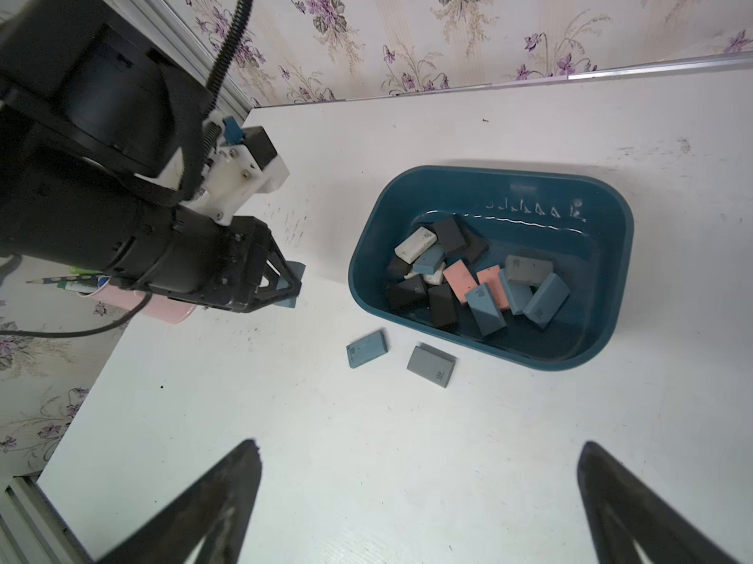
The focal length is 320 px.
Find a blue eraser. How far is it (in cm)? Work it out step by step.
Pixel: (552, 293)
Endpoints: (532, 321), (562, 279)
Size in pixels = √((562 − 532)² + (321 − 279)²) = 52 px
Physical size ≈ 4.6 cm
Depth = focal length × physical size ÷ size in pixels = 320 × 4.6 ÷ 52 = 28.3 cm
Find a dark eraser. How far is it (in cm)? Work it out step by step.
Pixel: (407, 291)
Endpoints: (389, 301), (425, 285)
Size in pixels = √((425 − 389)² + (301 − 285)²) = 39 px
Physical size ≈ 4.6 cm
Depth = focal length × physical size ÷ size in pixels = 320 × 4.6 ÷ 39 = 37.7 cm
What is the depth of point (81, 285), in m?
0.421
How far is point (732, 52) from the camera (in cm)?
36.3
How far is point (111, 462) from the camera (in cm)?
44.3
